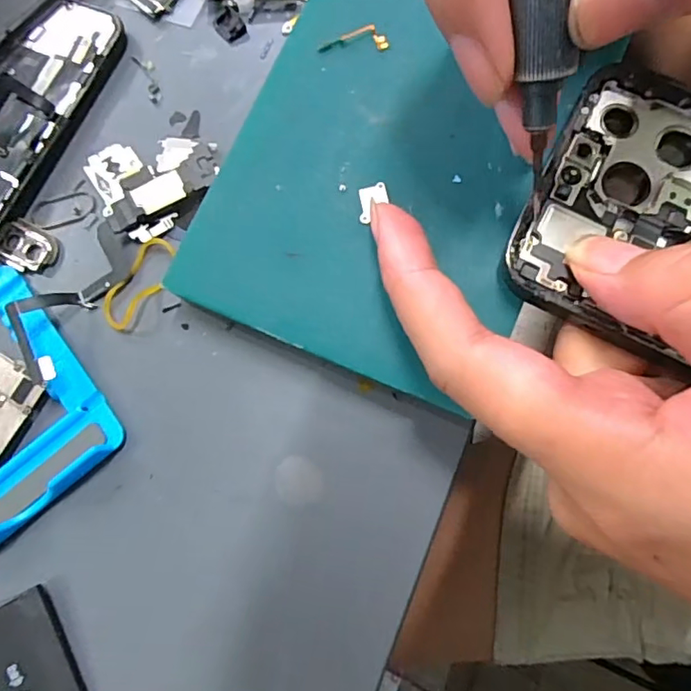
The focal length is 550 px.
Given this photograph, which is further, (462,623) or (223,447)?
(462,623)

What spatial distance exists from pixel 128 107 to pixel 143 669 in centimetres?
19.6

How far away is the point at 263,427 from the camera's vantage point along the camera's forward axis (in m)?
0.180

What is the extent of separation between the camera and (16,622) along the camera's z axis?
17.0 cm

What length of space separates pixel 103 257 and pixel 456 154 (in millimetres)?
127

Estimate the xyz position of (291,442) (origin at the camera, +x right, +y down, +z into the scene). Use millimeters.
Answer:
(-17, 31, 177)

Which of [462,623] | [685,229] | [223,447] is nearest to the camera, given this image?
[685,229]

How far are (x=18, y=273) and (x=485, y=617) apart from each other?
34.5cm

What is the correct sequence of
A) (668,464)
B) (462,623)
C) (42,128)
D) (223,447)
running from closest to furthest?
(668,464), (223,447), (42,128), (462,623)

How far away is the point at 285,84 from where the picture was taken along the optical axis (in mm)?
185

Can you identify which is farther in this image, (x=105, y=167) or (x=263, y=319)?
(x=105, y=167)

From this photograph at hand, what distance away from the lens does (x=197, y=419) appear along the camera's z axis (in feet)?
0.601

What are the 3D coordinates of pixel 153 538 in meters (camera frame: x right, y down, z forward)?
(-0.061, 0.061, 0.175)

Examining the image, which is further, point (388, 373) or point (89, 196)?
point (89, 196)

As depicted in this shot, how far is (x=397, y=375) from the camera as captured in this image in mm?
159

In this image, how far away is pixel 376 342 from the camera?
0.529 feet

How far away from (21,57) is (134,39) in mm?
45

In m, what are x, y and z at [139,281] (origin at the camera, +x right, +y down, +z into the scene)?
(-0.073, -0.023, 0.194)

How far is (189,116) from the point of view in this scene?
20.7cm

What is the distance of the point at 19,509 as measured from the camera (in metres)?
0.178

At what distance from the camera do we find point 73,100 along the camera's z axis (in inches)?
8.24

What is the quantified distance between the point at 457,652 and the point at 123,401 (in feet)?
1.012
